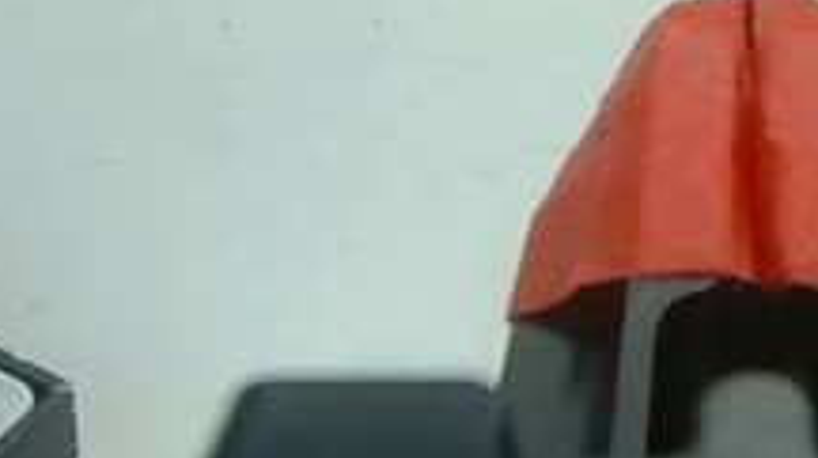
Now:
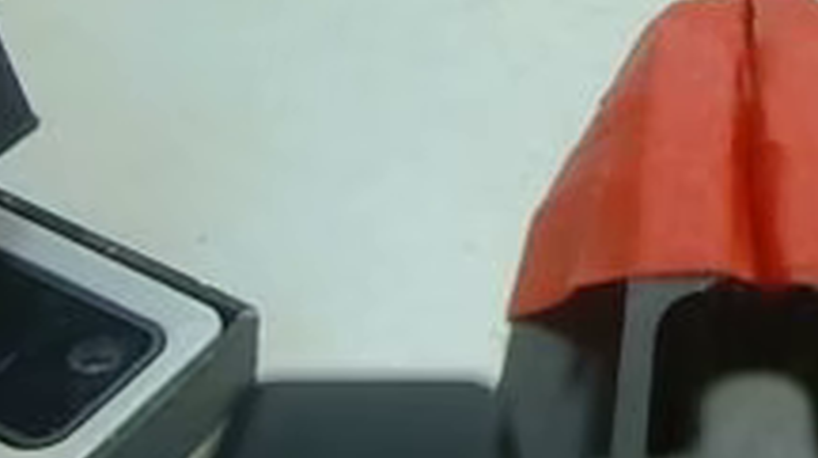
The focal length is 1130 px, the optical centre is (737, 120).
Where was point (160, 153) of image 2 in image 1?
[2, 220]
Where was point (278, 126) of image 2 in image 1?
[126, 191]
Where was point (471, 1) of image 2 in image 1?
[338, 60]
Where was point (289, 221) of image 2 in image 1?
[130, 288]
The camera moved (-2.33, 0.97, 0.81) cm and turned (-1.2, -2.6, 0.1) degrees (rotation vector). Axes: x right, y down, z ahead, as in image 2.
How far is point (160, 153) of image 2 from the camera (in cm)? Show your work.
Match in image 1: (2, 220)
Lens distortion: small
Without the rotation = (2, 220) rotated by (1.2, 2.6, -0.1) degrees = (74, 195)
Shift in x = 74 - 160 = -86 px
Pixels from centre = 74 - 737 = -663 px
Depth = (focal length × move right - pixels from centre × move ahead) / shift = (1130 × (-2.33) - (-663) × 0.81) / (-86) = (-2632.9 - (-537.03)) / (-86) = -2095.87 / (-86) = 24.4 cm
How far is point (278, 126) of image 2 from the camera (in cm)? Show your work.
Match in image 1: (126, 191)
Lens distortion: small
Without the rotation = (126, 191) rotated by (1.2, 2.6, -0.1) degrees = (191, 167)
Shift in x = 191 - 278 = -87 px
Pixels from centre = 191 - 737 = -546 px
Depth = (focal length × move right - pixels from centre × move ahead) / shift = (1130 × (-2.33) - (-546) × 0.81) / (-87) = (-2632.9 - (-442.26)) / (-87) = -2190.64 / (-87) = 25.2 cm
